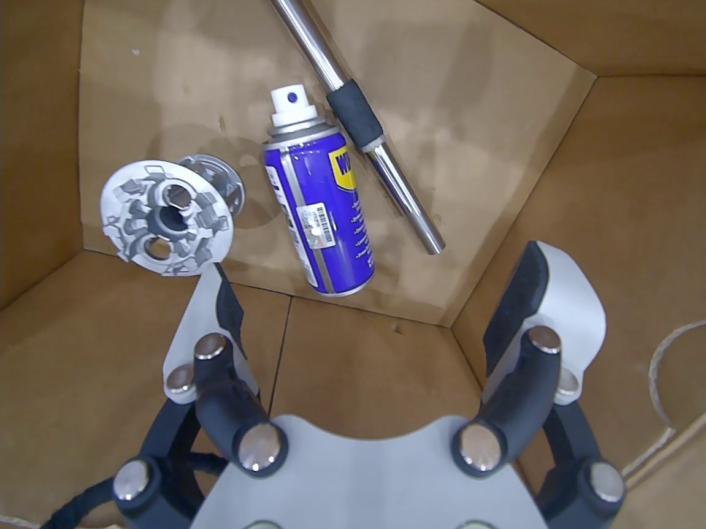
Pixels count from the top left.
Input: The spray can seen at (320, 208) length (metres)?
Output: 0.122 metres
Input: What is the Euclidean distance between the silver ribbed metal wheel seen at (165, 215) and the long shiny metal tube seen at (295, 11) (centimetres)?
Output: 11.8 centimetres
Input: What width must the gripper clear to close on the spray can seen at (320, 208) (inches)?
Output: 1.7 inches
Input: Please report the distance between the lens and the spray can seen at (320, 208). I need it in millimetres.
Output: 161 millimetres
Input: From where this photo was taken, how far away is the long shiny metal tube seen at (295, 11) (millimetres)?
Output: 141 millimetres
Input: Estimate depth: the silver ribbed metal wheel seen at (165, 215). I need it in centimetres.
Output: 13.7 centimetres
